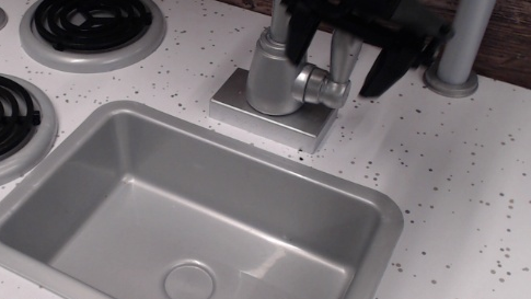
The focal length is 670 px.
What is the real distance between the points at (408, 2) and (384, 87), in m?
0.055
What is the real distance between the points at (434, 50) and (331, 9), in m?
0.068
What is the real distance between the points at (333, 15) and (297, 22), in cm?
2.2
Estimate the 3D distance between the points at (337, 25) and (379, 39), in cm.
2.7
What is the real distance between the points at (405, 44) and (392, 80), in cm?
2.7
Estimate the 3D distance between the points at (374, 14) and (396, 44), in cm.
2.8
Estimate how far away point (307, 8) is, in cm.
40.5
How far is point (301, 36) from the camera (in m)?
0.423
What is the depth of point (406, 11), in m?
0.396
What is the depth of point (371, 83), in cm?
43.1
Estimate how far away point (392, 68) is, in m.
0.413
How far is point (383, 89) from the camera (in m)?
0.430
